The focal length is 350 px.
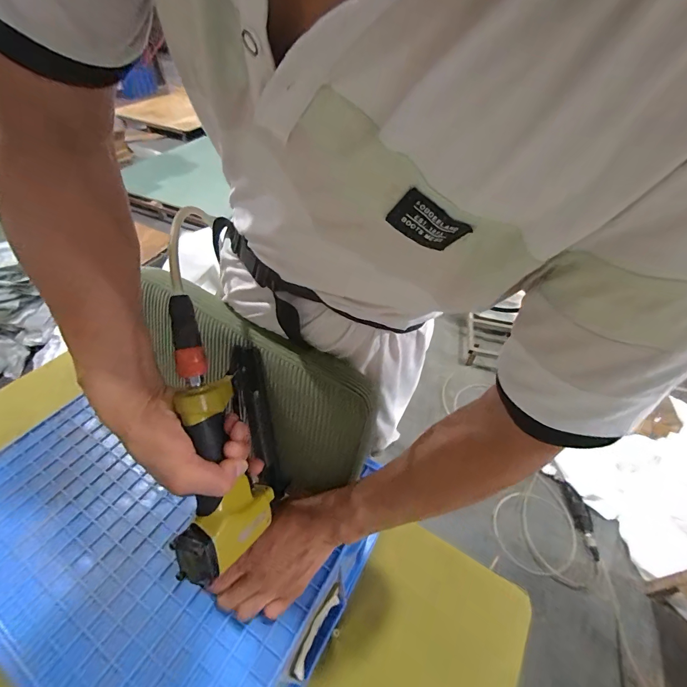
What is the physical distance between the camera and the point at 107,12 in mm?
208

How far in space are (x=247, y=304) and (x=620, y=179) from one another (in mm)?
336

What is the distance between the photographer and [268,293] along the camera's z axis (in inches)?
14.56

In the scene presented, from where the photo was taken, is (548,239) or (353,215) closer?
(548,239)

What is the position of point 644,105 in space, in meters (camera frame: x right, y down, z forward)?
(0.109, -0.086, 0.126)

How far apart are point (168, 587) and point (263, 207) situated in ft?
1.433

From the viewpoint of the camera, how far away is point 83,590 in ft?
1.301

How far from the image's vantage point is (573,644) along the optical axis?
102.2 cm

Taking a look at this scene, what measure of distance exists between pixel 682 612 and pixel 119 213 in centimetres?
164.9

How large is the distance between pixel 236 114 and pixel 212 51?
3.9cm

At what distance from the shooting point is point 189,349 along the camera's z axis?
32.1 centimetres

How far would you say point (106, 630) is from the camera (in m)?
0.373

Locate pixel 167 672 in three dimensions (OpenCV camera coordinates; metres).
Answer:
(-0.179, 0.334, 0.353)

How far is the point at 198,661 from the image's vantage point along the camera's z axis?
0.361 m

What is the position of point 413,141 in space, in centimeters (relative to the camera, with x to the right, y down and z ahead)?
(3.2, -9.3, 16.0)

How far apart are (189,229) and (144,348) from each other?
1.546 meters

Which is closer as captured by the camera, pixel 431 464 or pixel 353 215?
pixel 353 215

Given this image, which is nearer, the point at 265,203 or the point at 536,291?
the point at 536,291

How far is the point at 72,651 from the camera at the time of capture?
1.172 ft

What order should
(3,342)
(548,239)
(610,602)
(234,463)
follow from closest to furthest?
(548,239), (234,463), (610,602), (3,342)

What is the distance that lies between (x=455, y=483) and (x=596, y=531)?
132.7 cm

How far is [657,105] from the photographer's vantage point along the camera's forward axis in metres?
0.124

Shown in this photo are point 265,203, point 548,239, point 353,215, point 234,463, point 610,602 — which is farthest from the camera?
point 610,602
